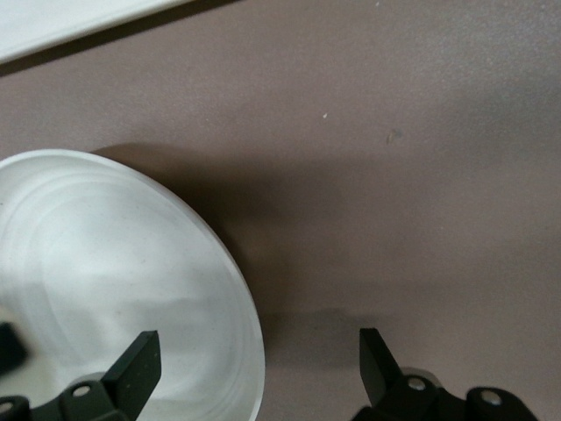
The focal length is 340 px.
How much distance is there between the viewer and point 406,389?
10.1 centimetres

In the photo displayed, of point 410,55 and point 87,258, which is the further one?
point 87,258

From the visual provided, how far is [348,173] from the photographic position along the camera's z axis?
0.504 ft

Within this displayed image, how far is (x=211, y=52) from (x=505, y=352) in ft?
0.638

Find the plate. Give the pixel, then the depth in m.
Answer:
(106, 253), 0.194 m

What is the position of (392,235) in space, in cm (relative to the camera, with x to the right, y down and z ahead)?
(5.0, 1.1, 15.6)

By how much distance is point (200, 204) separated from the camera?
17.4 cm

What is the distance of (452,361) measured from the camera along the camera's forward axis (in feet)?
0.536

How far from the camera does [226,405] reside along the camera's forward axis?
19.3 cm

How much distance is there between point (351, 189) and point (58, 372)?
0.769 feet

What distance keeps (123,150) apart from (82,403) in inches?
4.83

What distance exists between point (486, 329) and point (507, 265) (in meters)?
0.033

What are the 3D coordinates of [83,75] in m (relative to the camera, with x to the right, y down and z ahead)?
(-0.103, -0.070, 0.173)

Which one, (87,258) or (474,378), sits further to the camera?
(87,258)

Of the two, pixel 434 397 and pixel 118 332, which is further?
pixel 118 332

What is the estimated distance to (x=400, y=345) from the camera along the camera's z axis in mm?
168

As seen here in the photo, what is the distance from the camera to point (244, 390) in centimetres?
18.1

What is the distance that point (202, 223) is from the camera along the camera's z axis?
0.494 ft
